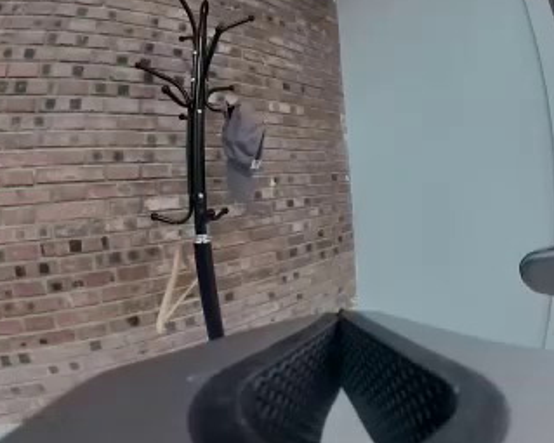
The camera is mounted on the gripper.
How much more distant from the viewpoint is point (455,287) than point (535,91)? 17.7 inches
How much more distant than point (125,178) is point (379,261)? 20.9 inches
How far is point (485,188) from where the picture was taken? 35.6 inches
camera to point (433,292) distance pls 47.1 inches
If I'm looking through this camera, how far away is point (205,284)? 32.1 inches
